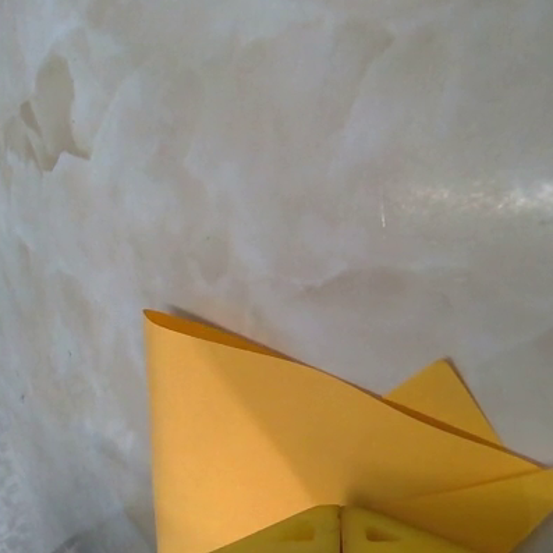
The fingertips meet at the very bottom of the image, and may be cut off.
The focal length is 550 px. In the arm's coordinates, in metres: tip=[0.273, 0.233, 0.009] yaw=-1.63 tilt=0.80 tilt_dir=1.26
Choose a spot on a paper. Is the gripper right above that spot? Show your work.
Paper: at (268, 433)
Where the gripper would land: (348, 529)
Offset right in the image ≈ -0.017 m
Offset up in the image ≈ 0.013 m
Image right, in the arm's axes = (cos(yaw), sin(yaw)) = (cos(-1.63), sin(-1.63)) = (-0.059, -0.998)
Image up, in the arm's axes = (-sin(yaw), cos(yaw)) = (0.998, -0.059)
Move = offset right · image right + offset up · image up = -0.017 · (-0.059, -0.998) + 0.013 · (0.998, -0.059) = (0.014, 0.016) m
Goal = tip + move = (0.273, 0.233) + (0.014, 0.016) = (0.287, 0.249) m
Distance to move = √(0.014² + 0.016²) = 0.021 m
Lined up (within 0.02 m)? 0.021 ≥ 0.02, so no
